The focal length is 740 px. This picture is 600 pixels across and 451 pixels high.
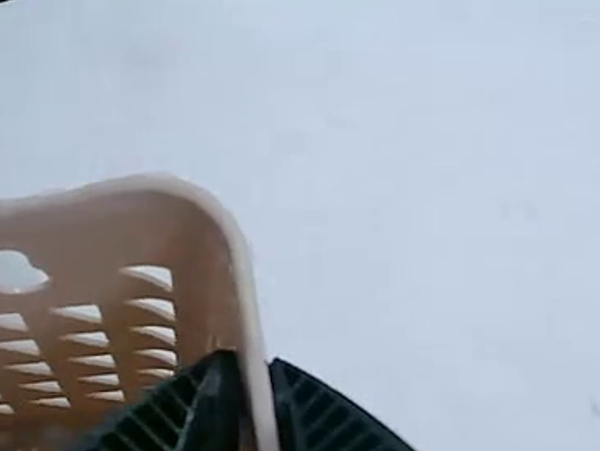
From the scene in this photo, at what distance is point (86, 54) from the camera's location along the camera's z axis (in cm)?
31.5

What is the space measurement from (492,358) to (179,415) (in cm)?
17.9

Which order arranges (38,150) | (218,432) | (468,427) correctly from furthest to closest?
(38,150), (468,427), (218,432)

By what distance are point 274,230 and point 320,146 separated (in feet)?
0.13

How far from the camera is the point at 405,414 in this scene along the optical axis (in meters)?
0.26

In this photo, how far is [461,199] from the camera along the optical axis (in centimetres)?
29.4

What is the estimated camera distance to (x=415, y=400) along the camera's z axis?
10.35 inches

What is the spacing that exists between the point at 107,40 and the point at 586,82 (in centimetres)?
20.0

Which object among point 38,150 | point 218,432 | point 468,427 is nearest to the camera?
point 218,432

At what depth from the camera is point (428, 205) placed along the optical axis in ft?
0.96

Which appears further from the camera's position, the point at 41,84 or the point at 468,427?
the point at 41,84

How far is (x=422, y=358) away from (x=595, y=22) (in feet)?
0.55

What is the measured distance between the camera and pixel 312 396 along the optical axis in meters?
0.12

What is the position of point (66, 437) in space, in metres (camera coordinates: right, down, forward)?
(-0.077, 0.070, 0.239)

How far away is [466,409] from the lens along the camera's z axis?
0.861ft

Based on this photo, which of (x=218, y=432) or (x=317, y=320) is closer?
(x=218, y=432)

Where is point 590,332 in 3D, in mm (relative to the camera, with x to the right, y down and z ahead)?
(108, 40, 275)

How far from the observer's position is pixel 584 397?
265 mm

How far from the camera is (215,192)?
0.29 m

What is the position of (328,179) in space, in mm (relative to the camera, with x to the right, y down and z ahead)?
(11, -18, 296)

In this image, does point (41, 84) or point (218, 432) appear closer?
point (218, 432)

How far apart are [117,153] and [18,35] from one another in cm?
7.1
